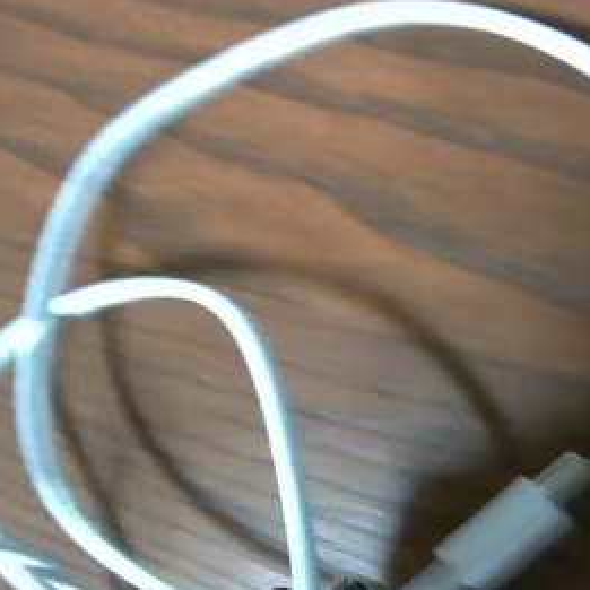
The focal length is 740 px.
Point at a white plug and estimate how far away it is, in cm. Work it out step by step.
Pixel: (523, 523)
Edges: (477, 512), (522, 565)
Apparent span = √((522 − 477)² + (565 − 512)²) = 70 px
True span ≈ 1.0 cm
Depth = focal length × true span ÷ apparent span = 740 × 1.0 ÷ 70 = 10.6 cm
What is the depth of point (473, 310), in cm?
11.2
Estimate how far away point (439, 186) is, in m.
0.115
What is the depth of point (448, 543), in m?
0.112
